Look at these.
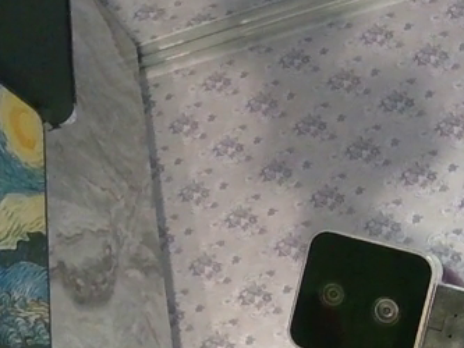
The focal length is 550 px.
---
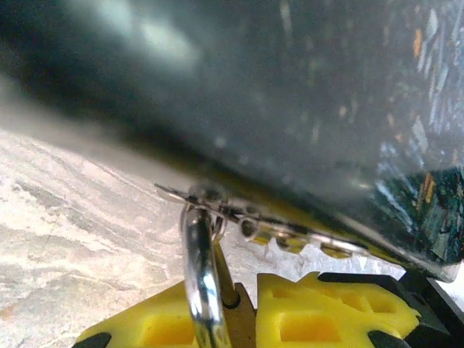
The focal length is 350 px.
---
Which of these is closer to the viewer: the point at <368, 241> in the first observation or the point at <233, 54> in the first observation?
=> The point at <368, 241> in the first observation
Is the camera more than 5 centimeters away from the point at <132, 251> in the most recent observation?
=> Yes
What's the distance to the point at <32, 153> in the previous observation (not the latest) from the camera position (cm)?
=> 33.0 centimeters
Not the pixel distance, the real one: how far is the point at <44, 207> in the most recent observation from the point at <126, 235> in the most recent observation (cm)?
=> 3.1 centimeters
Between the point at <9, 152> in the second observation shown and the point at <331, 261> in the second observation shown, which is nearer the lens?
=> The point at <9, 152> in the second observation shown
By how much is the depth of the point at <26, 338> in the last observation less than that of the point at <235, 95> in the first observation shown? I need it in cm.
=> 78.2 centimeters
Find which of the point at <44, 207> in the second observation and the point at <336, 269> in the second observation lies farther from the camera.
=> The point at <336, 269> in the second observation
